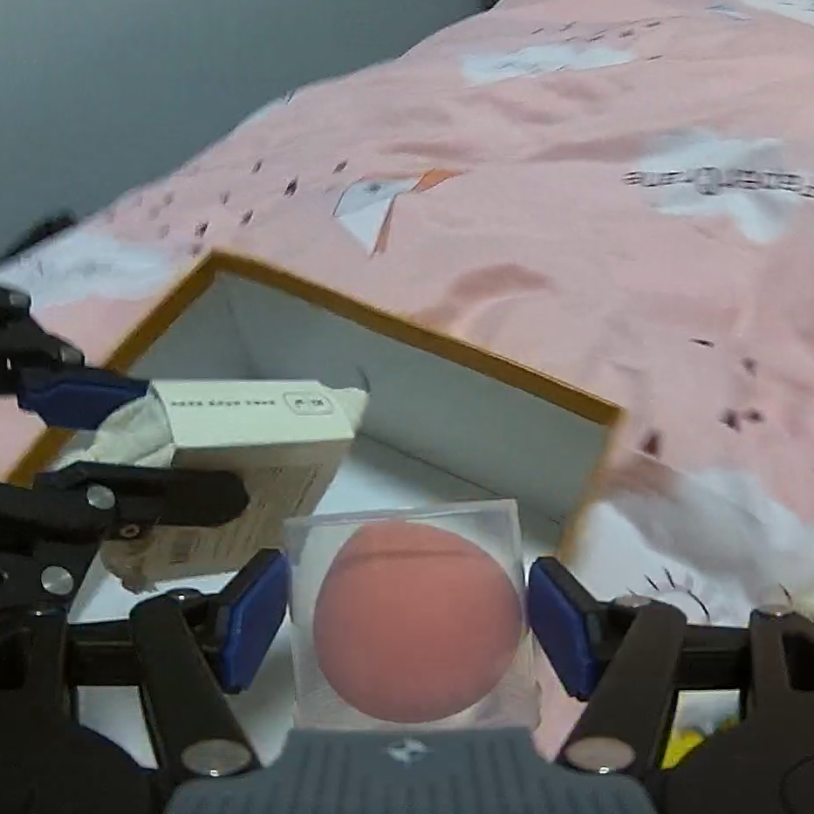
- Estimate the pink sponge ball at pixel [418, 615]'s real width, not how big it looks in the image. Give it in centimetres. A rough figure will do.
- I'd estimate 4 cm.
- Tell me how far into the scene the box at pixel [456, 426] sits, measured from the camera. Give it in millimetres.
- It's roughly 318 mm from the lens.
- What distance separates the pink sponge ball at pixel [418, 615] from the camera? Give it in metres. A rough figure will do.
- Estimated at 0.12 m.
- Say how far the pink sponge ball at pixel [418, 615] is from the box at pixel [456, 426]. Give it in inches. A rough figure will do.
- About 8 in.
